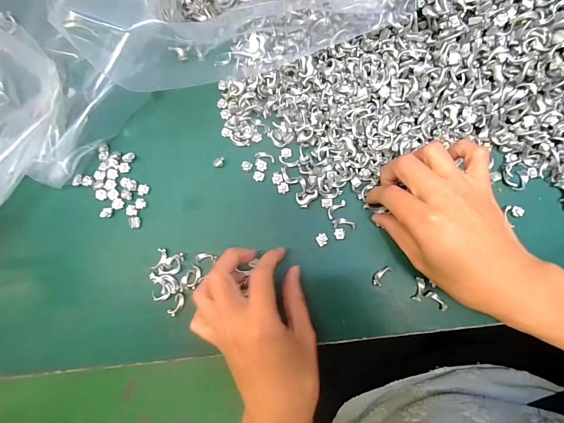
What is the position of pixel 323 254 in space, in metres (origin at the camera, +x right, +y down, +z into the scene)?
(0.036, 0.036, 0.279)

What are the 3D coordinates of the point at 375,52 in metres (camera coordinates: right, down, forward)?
(0.082, -0.138, 0.280)

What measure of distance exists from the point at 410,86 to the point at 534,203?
146 mm

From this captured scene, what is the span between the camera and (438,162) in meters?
0.219

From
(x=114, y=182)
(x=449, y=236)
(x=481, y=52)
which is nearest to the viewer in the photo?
(x=449, y=236)

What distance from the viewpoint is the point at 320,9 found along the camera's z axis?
278 mm

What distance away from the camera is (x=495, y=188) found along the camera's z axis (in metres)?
0.275

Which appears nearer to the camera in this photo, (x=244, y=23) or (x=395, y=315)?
(x=395, y=315)

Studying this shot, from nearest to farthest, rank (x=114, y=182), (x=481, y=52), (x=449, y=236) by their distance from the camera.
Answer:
(x=449, y=236) → (x=481, y=52) → (x=114, y=182)

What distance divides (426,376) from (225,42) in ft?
1.303

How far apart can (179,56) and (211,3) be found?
56mm

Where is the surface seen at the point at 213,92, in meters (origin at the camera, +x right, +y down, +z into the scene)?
(-0.063, -0.111, 0.309)

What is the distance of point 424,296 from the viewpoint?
0.265 meters

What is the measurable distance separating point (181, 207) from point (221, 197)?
3.7cm

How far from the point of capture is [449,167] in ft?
0.715

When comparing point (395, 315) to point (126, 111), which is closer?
point (395, 315)

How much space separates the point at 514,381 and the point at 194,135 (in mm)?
396

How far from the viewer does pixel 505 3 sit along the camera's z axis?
24.6cm

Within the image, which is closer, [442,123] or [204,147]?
[442,123]

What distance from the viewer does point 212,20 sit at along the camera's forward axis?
31.0cm

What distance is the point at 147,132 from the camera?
1.027 ft

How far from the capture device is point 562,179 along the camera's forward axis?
10.44 inches

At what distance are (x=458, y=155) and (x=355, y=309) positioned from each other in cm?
14.5
